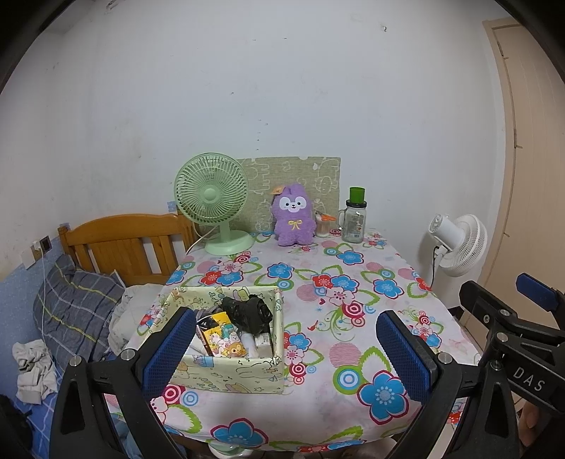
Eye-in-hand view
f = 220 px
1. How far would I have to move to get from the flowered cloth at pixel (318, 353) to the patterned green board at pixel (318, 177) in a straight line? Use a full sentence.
The patterned green board at pixel (318, 177) lies at a distance from the flowered cloth at pixel (318, 353) of about 62 cm.
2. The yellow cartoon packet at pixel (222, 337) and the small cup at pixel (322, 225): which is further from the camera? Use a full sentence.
Of the yellow cartoon packet at pixel (222, 337) and the small cup at pixel (322, 225), the camera is farther from the small cup.
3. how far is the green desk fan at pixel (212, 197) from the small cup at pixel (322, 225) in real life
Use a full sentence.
The small cup at pixel (322, 225) and the green desk fan at pixel (212, 197) sit about 40 cm from each other.
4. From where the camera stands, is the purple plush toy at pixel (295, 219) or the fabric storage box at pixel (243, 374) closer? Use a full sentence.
Of the purple plush toy at pixel (295, 219) and the fabric storage box at pixel (243, 374), the lower depth value goes to the fabric storage box.
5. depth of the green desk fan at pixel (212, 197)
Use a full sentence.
From the lens, the green desk fan at pixel (212, 197) is about 56 cm away.
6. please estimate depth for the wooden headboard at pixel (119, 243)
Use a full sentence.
From the viewpoint of this photo, the wooden headboard at pixel (119, 243) is 81 cm away.
